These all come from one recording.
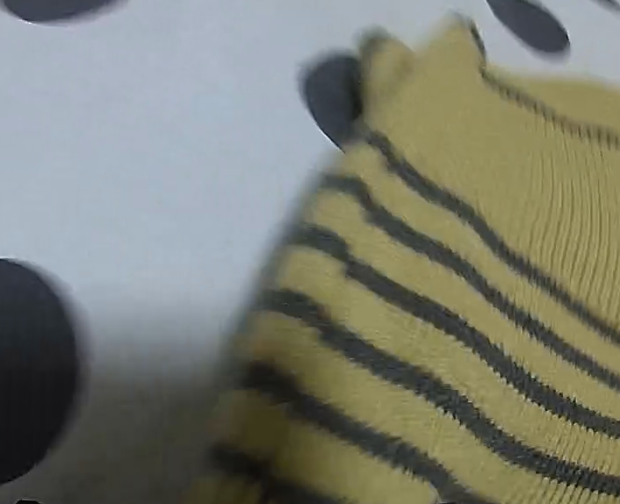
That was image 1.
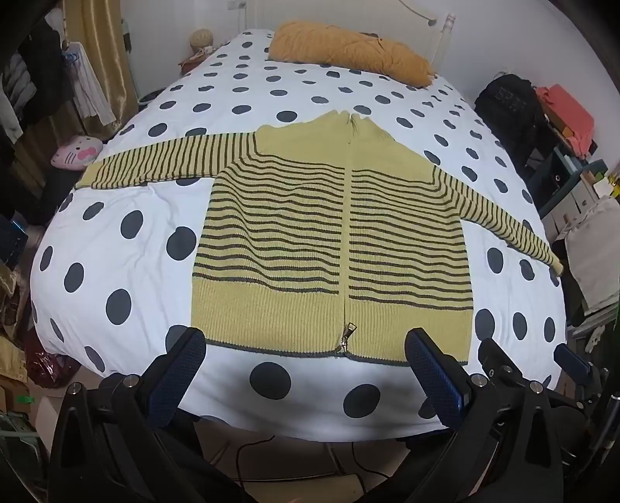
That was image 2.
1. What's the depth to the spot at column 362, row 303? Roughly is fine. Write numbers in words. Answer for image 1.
six inches
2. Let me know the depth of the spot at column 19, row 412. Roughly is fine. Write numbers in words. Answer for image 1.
five inches
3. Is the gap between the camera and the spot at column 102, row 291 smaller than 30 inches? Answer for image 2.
yes
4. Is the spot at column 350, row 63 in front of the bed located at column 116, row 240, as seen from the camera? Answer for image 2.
no
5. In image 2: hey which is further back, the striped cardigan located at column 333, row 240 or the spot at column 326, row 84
the spot at column 326, row 84
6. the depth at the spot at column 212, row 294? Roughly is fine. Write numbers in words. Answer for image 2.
fourteen inches
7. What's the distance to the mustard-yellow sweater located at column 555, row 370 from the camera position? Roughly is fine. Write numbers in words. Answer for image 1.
six inches
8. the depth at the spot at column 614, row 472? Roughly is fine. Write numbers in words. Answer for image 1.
six inches
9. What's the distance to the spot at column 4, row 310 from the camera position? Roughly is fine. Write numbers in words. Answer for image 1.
five inches
